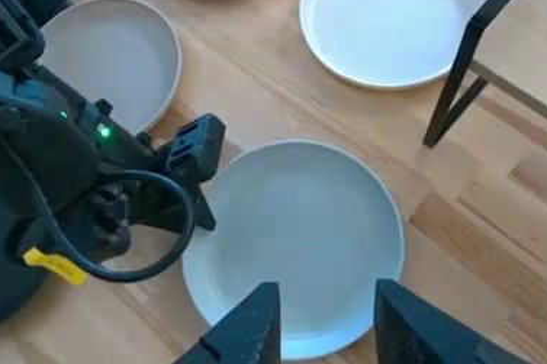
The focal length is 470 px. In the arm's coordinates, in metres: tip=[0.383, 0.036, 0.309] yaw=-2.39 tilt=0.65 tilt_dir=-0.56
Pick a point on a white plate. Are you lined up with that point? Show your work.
White plate: pixel (309, 234)
Where the gripper would land if lowered straight down: (365, 338)
Error right in the picture ≈ -0.049 m
Error up in the picture ≈ 0.096 m
Picture right, in the arm's axes = (cos(yaw), sin(yaw)) = (cos(-2.39), sin(-2.39)) = (-0.731, -0.683)
Picture up, in the arm's axes = (-sin(yaw), cos(yaw)) = (0.683, -0.731)
Move = error right × picture right + error up × picture up = -0.049 × (-0.731, -0.683) + 0.096 × (0.683, -0.731) = (0.101, -0.037) m
New position = tip + move = (0.383, 0.036) + (0.101, -0.037) = (0.484, -0.001) m
Length of the move = √(0.101² + (-0.037)²) = 0.108 m
Lined up (within 0.02 m)? 0.108 ≥ 0.02, so no
